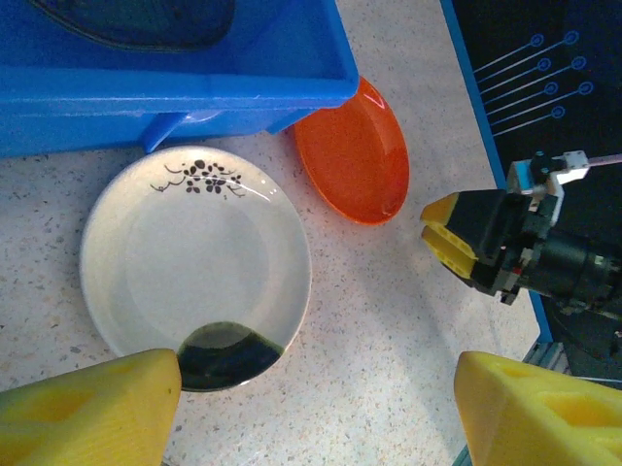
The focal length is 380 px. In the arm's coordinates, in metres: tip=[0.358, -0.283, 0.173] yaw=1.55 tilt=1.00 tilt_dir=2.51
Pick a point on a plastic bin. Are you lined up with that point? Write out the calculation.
Plastic bin: at (146, 97)
Going straight down, the gripper lands at: (125, 354)
Error right in the image ≈ -0.033 m (as if seen from straight overhead; perspective puts the point's pixel right of the landing spot)
Error up in the image ≈ 0.094 m
Image right, in the arm's axes = (cos(yaw), sin(yaw)) = (cos(1.55), sin(1.55)) = (0.021, 1.000)
Image up, in the arm's axes = (-sin(yaw), cos(yaw)) = (-1.000, 0.021)
Move = error right * image right + error up * image up = -0.033 * (0.021, 1.000) + 0.094 * (-1.000, 0.021) = (-0.095, -0.031) m
New position = tip + move = (0.358, -0.283) + (-0.095, -0.031) = (0.263, -0.314) m
Length of the move = sqrt((-0.095)^2 + (-0.031)^2) = 0.100 m
Lined up (within 0.02 m)? 0.100 >= 0.02, so no
